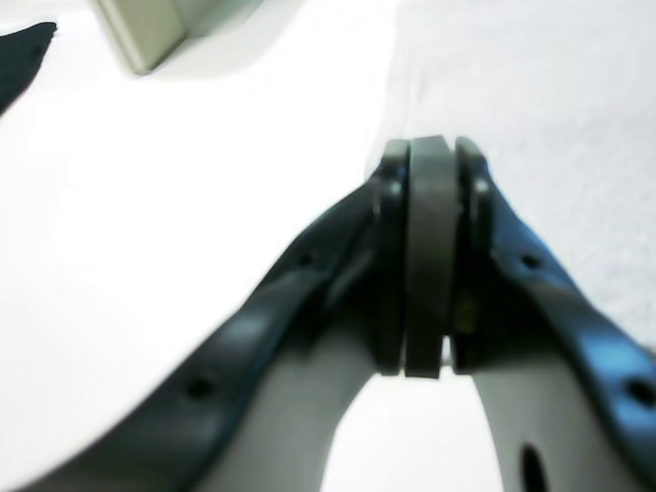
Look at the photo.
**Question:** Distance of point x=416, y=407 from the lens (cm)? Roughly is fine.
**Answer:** About 23 cm.

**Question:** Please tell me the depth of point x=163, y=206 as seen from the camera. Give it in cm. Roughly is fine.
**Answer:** The camera is 38 cm from point x=163, y=206.

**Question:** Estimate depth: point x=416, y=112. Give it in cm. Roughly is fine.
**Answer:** 38 cm or so.

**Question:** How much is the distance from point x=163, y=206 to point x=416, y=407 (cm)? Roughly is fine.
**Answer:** That's roughly 23 cm.

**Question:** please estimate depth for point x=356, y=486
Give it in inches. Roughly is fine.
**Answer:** Its depth is about 8 in.

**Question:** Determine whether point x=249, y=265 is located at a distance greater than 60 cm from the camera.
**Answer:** no

